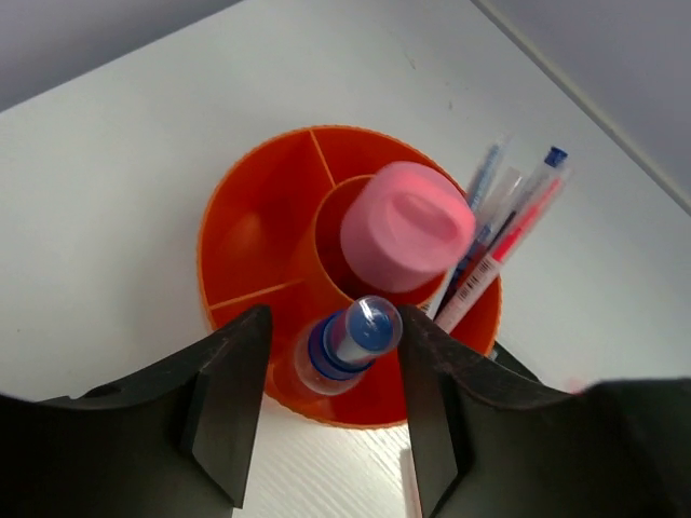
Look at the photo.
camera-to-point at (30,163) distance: 25.8 centimeters.
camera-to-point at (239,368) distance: 10.8 centimeters.
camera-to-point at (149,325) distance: 24.7 centimeters.
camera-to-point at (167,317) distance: 25.2 centimeters.
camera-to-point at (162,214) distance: 27.2 centimeters.
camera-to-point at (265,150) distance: 20.9 centimeters.
